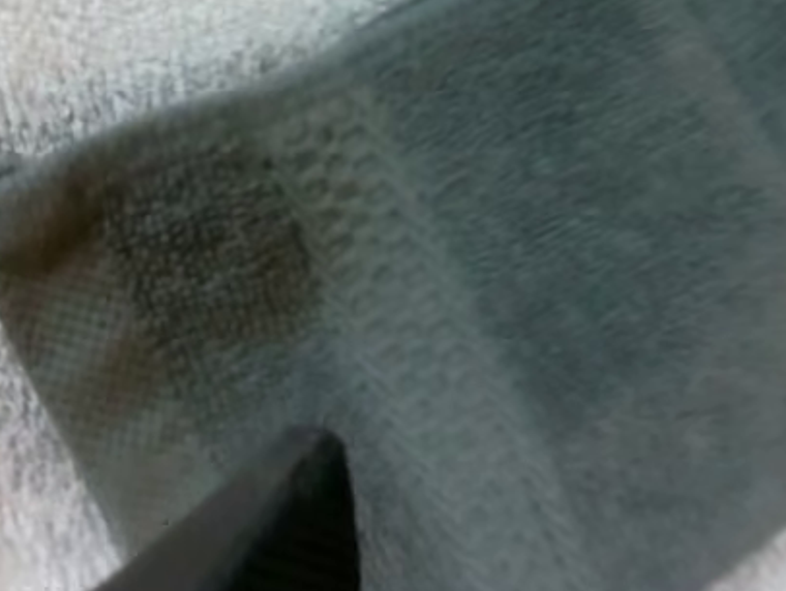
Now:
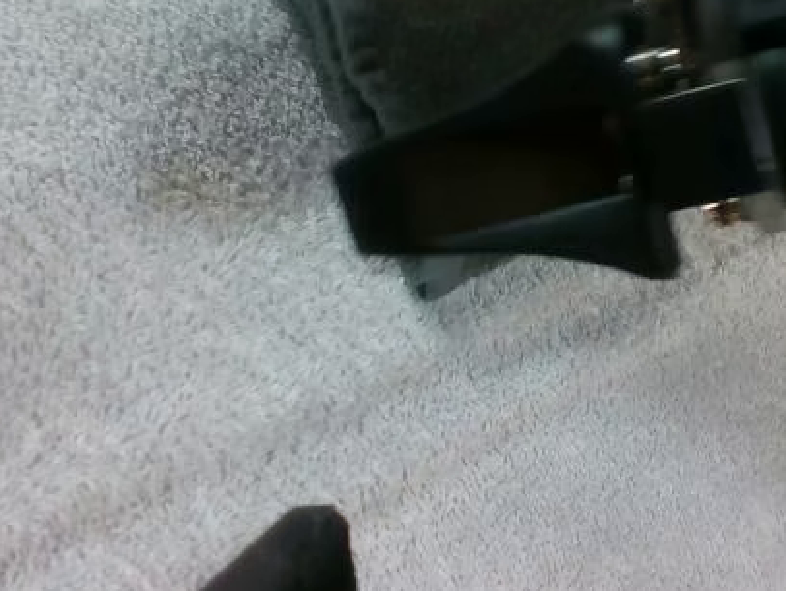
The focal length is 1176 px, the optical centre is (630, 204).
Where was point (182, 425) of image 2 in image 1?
out of view
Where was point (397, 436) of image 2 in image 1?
out of view
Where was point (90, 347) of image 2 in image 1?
out of view
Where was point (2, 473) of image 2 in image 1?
out of view
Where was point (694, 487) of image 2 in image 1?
out of view
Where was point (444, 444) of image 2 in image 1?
out of view
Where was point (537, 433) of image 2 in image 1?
out of view
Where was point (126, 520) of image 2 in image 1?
out of view
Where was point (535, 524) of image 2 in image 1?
out of view
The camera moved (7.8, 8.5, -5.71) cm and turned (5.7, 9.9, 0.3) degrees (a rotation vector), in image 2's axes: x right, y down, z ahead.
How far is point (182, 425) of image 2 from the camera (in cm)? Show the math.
Match in image 1: out of view, so can't triangulate
Depth by eye ≈ 29.1 cm
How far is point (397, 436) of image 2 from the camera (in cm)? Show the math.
Match in image 1: out of view, so can't triangulate
Depth by eye ≈ 33.1 cm
